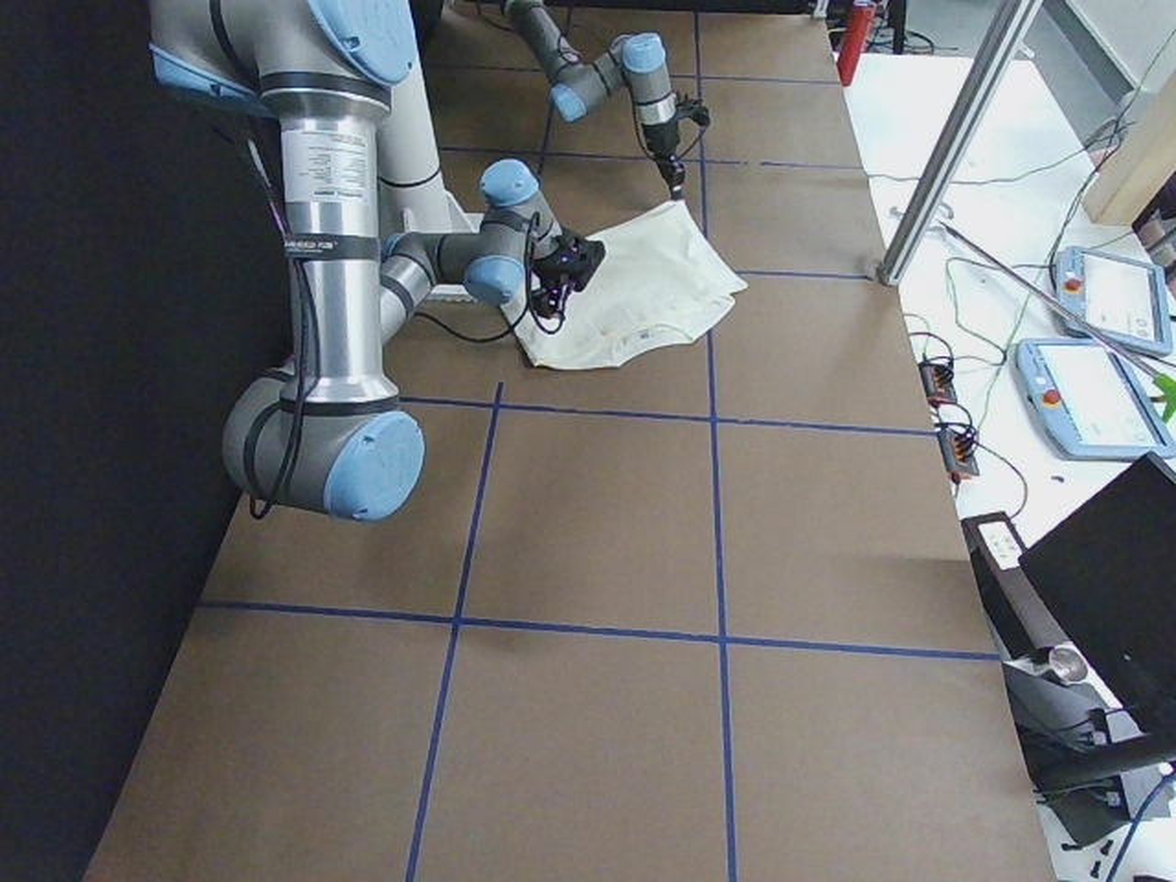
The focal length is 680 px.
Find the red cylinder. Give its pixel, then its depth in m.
(860, 26), 1.960 m
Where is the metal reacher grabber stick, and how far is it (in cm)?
(1151, 355), 144.7 cm
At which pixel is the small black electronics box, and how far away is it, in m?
(936, 377), 1.376 m
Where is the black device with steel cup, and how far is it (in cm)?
(1077, 743), 97.8 cm
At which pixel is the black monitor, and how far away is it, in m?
(1105, 576), 0.868 m
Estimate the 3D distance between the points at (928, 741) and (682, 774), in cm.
34.0
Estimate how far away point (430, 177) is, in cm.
128.2
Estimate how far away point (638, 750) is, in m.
0.92
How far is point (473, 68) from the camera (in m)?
1.95
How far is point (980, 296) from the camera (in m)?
1.56
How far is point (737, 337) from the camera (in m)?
1.35
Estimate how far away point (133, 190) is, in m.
0.88
